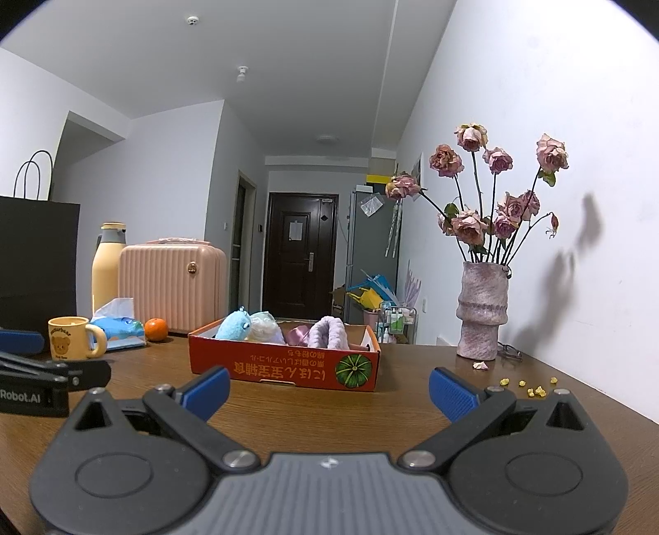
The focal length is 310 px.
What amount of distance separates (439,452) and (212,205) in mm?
3360

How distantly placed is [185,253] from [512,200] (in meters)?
0.786

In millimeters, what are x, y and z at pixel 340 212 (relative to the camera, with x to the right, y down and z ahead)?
(154, -1419, 5022)

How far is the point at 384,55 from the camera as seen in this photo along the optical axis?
1953mm

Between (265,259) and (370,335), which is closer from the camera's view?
(370,335)

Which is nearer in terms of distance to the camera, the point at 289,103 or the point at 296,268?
the point at 289,103

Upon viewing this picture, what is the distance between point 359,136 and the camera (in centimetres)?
374.7

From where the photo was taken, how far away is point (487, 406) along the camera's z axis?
0.249 ft

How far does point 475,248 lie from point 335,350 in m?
0.431

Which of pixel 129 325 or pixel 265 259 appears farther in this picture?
pixel 265 259

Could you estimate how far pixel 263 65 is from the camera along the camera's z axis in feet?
7.079

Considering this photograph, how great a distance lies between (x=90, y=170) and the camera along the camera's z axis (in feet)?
9.271

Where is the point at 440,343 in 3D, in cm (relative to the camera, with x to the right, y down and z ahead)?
(62.4, 26.7, 166.6)

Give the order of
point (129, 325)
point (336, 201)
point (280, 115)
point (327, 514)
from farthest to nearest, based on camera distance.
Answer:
point (336, 201)
point (280, 115)
point (129, 325)
point (327, 514)

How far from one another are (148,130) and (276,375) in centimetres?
374.0

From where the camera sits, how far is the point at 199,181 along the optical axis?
2.823 metres

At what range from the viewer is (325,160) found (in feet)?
15.282

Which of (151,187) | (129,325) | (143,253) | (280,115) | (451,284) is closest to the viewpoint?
(129,325)

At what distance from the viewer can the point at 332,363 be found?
48.8 cm

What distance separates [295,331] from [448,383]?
19.08 inches

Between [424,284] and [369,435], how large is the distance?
1.899 m

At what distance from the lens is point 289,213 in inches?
199.85

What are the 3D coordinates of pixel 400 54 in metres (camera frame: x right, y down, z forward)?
(0.538, -1.873, 1.770)
